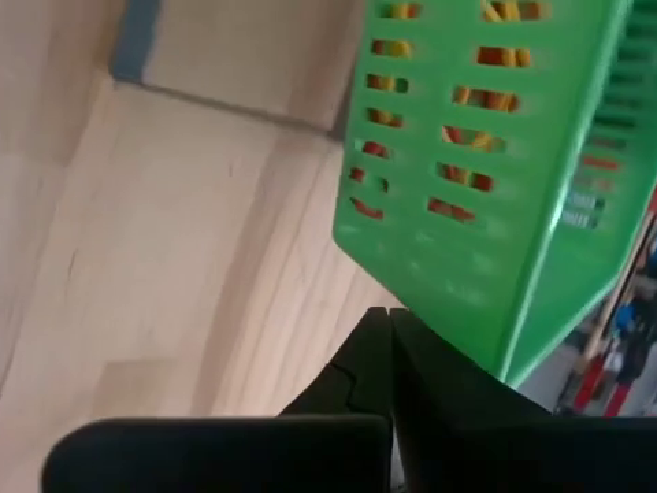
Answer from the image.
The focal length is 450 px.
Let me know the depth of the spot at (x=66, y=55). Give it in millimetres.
197 mm
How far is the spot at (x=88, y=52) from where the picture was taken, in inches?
8.0 in
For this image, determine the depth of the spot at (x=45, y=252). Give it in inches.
8.5 in
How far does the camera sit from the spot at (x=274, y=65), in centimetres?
27.6 cm
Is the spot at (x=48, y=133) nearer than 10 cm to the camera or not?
no
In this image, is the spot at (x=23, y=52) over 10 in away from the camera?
no
